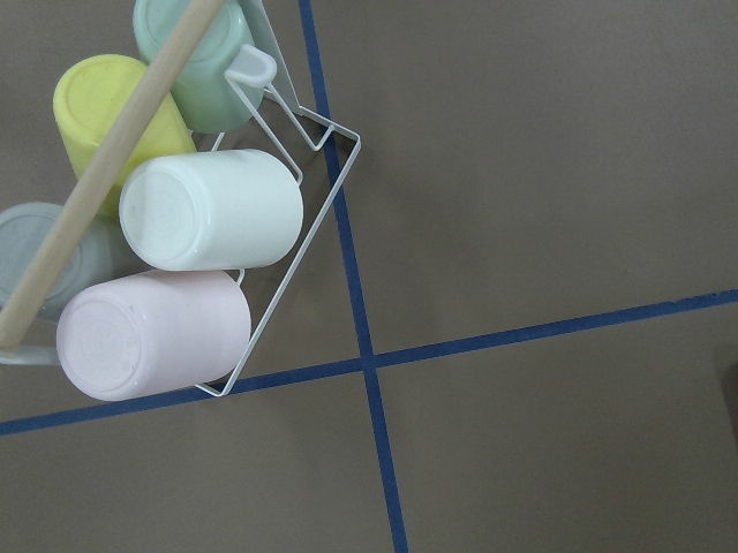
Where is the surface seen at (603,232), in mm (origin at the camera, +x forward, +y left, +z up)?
(412, -180, 37)

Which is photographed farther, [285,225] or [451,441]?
[451,441]

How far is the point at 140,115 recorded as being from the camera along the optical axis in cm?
26.1

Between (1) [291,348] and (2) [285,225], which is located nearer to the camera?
(2) [285,225]

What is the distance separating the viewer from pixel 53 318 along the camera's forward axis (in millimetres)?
281

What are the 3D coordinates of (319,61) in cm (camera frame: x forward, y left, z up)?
(44.3, 4.1, 18.0)

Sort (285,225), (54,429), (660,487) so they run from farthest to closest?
(54,429)
(660,487)
(285,225)

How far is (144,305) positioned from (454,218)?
9.67 inches

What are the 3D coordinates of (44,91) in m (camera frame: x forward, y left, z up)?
(0.452, 0.275, 0.159)

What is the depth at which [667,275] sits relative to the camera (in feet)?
1.330

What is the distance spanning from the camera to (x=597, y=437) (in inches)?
15.42

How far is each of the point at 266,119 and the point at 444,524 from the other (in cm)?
34.2

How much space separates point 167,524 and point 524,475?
10.45 inches

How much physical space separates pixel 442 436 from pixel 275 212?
209 mm

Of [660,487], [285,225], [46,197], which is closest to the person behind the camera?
[285,225]

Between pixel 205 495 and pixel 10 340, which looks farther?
pixel 205 495

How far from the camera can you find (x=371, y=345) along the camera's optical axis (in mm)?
409

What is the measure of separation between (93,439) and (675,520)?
17.03 inches

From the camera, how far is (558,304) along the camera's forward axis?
0.406 metres

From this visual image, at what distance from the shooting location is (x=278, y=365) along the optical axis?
1.345 feet

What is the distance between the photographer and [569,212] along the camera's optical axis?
16.36 inches

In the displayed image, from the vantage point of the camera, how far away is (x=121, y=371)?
0.255 meters

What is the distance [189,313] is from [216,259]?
0.103 ft
